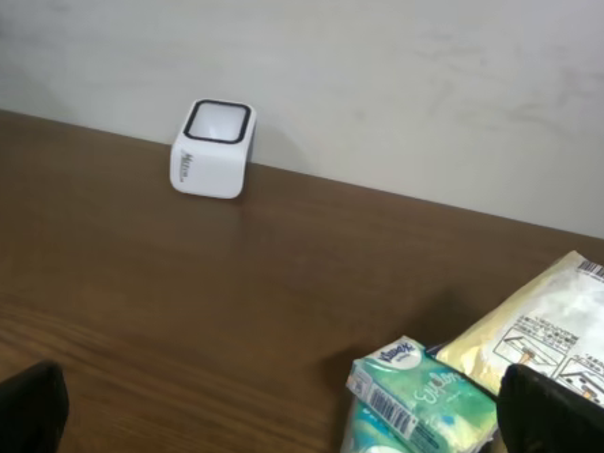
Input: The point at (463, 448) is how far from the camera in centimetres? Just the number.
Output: 22.8
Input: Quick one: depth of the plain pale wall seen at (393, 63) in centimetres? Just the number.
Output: 55.6
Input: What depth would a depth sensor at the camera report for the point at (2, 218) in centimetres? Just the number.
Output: 43.8
